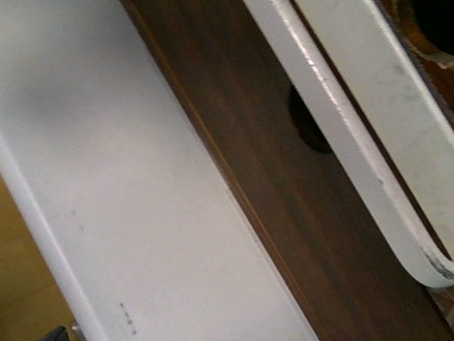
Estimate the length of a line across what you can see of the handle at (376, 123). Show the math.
True size: about 4.0 cm
Endpoints: (333, 150), (429, 92)
Size in pixels = sqrt((429 - 333)^2 + (150 - 92)^2) = 112 px
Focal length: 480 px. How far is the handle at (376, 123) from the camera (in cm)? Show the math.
Distance from the camera = focal length * true size / size in pixels = 480 * 4.0 / 112 = 17.1 cm
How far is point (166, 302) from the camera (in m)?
0.301
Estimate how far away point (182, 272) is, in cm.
30.9
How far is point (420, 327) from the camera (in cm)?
23.1
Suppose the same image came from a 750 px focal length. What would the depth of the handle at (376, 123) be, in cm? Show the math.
Distance from the camera = focal length * true size / size in pixels = 750 * 4.0 / 112 = 26.8 cm
